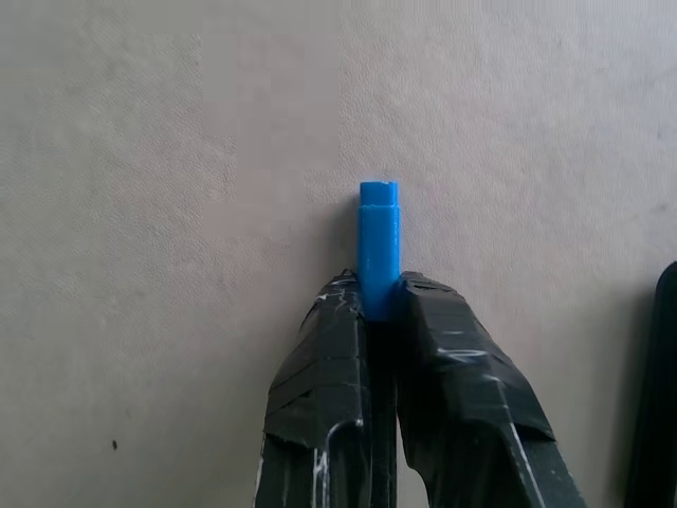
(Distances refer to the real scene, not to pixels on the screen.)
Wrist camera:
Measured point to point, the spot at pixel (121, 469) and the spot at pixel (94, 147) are 8.1 centimetres apart.
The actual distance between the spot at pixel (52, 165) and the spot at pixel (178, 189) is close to 3.2 centimetres.
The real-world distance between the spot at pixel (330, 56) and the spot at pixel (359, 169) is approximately 3.0 centimetres.
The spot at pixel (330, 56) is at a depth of 10.6 centimetres.
